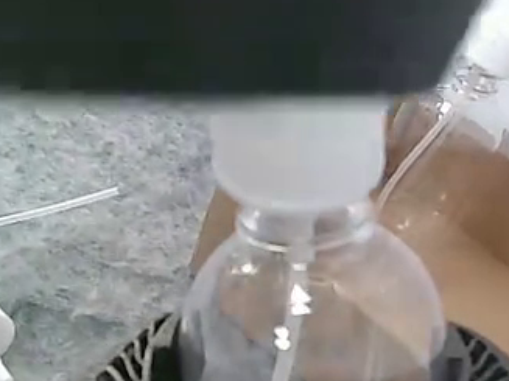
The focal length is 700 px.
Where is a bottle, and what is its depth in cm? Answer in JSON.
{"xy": [313, 330], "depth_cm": 10.2}
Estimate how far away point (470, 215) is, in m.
0.35
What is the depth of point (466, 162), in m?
0.32
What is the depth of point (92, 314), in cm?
24.7
